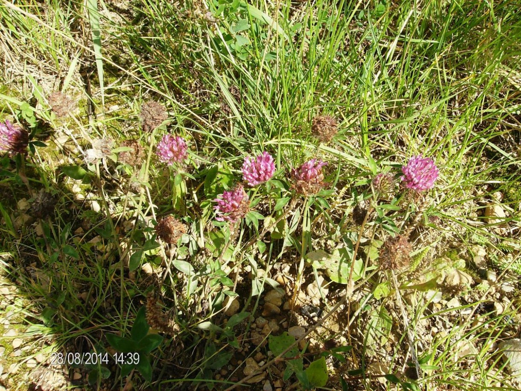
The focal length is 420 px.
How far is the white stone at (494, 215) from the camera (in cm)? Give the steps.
Opposite edges: (484, 215), (505, 215)
Actual size ≈ 2.1 cm
Size in the image = 505 − 484 = 21 px
Depth = focal length × actual size ÷ size in the image = 420 × 2.1 ÷ 21 = 42.0 cm
